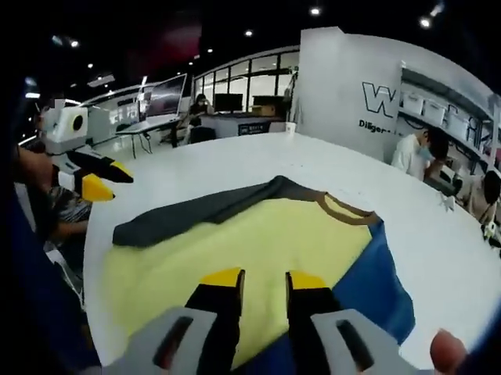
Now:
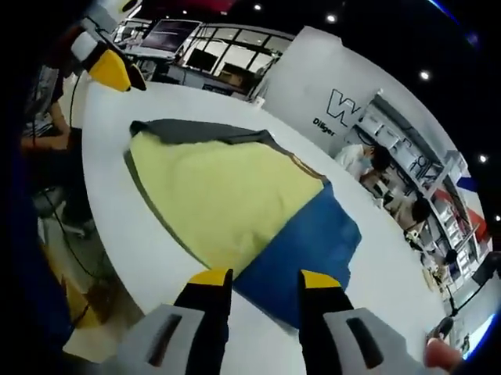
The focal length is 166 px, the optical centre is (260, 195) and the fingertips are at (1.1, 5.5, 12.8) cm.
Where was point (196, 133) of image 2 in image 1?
[179, 222]
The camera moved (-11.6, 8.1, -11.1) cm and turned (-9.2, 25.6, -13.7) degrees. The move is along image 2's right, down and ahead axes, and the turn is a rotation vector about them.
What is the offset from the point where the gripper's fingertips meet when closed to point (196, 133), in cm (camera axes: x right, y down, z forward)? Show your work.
Same point in image 1: (179, 222)
Lens distortion: small
Without the rotation = (179, 222) rotated by (9.2, -25.6, 13.7) degrees = (49, 160)
Shift in x = 49 - 196 = -147 px
Pixels from centre = 49 - 260 = -211 px
Depth = (focal length * move right - pixels from centre * move ahead) / shift = (166 * (-11.6) - (-211) * (-11.1)) / (-147) = (-1925.6 - 2342.1) / (-147) = -4267.7 / (-147) = 29.0 cm
Right of the camera ~ -12.6 cm
Down from the camera ~ -12.0 cm
From the fingertips = (right, down, depth) - fingertips = (-12.6, -12.0, 29.0) - (1.1, 5.5, 12.8) = (-13.7, -17.5, 16.2) cm
Would closing now pinch that exact spot? no
